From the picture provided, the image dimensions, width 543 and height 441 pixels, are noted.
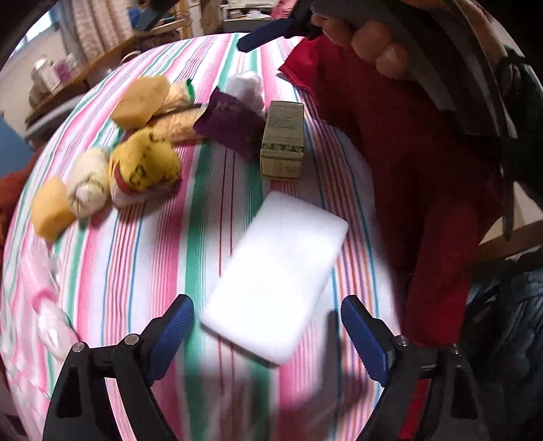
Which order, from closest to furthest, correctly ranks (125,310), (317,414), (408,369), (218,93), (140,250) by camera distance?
1. (408,369)
2. (317,414)
3. (125,310)
4. (140,250)
5. (218,93)

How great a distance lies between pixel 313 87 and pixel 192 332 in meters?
0.288

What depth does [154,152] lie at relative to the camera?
0.487 ft

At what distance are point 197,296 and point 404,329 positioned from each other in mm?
164

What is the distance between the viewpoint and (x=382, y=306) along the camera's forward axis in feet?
0.451

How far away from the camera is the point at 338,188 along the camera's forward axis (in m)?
0.181

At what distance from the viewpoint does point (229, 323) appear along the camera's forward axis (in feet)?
0.375

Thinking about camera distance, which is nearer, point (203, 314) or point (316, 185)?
point (203, 314)

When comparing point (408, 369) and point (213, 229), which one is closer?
point (408, 369)

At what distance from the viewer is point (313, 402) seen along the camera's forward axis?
10.5 cm

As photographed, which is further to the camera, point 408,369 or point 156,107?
point 156,107

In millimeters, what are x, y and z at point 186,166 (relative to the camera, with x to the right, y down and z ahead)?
(-83, -54, 189)

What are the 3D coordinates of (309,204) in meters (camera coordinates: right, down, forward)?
(0.027, -0.012, 0.149)

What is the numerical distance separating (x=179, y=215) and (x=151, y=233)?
0.029 metres

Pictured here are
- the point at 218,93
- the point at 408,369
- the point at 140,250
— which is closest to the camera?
the point at 408,369

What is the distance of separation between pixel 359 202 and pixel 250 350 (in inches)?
5.84

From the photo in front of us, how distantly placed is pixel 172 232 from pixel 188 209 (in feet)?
0.077

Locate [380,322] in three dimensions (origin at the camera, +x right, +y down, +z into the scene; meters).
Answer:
(0.052, 0.047, 0.081)

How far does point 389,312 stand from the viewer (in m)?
0.135

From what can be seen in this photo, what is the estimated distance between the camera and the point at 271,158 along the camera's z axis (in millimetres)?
163

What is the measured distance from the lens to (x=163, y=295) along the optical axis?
137 mm

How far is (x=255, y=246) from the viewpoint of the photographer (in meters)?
0.134

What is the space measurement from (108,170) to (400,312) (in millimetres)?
289
